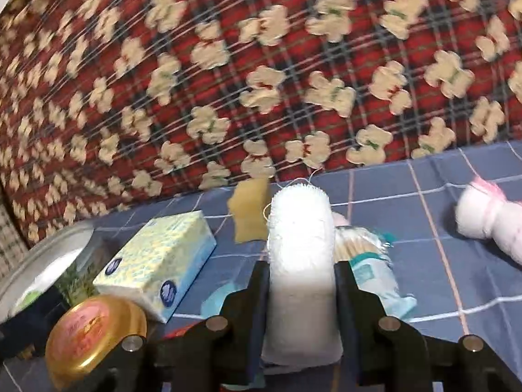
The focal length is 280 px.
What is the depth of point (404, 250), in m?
0.250
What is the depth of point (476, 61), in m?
0.328
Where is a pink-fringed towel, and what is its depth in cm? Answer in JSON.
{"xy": [510, 227], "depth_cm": 18.2}
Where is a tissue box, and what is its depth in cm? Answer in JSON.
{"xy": [159, 262], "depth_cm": 24.4}
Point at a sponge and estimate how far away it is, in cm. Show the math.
Pixel: (249, 218)
Opposite edges: (246, 179), (253, 241)
Size in the image = √((253 − 246)² + (241 − 179)²) = 62 px
Real size ≈ 7.4 cm
Distance = focal length × real size ÷ size in the image = 280 × 7.4 ÷ 62 = 33.4 cm
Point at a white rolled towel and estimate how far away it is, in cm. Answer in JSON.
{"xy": [300, 248], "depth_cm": 11.3}
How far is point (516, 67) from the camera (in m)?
0.315
